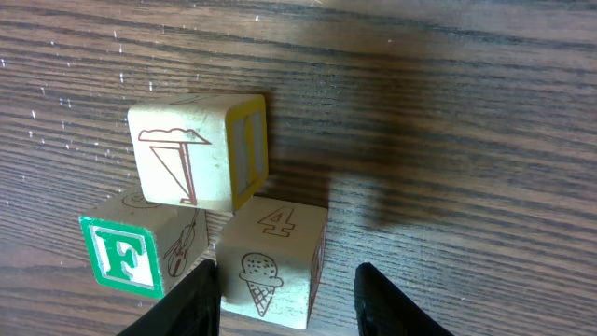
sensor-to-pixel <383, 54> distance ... 9 cm
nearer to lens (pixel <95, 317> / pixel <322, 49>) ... Pixel <322, 49>
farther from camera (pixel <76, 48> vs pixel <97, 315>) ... Pixel <97, 315>
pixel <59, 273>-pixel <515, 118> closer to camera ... Pixel <515, 118>
